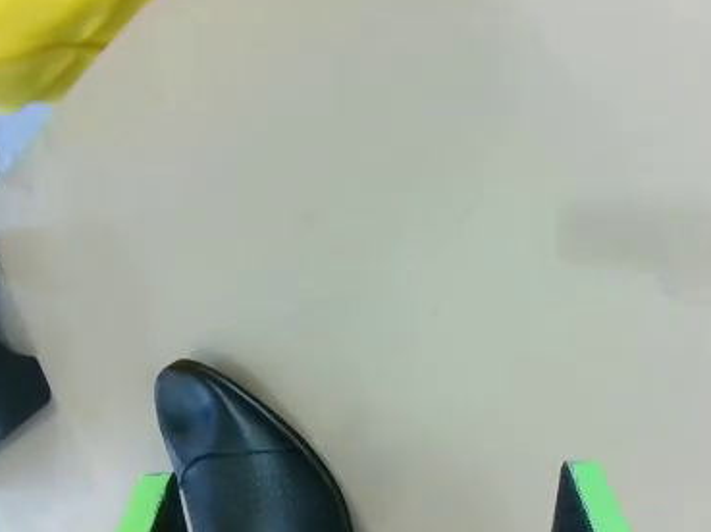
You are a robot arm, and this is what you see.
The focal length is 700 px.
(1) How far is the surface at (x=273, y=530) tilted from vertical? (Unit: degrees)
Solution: About 43 degrees.
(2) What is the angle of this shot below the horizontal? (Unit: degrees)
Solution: About 57 degrees.
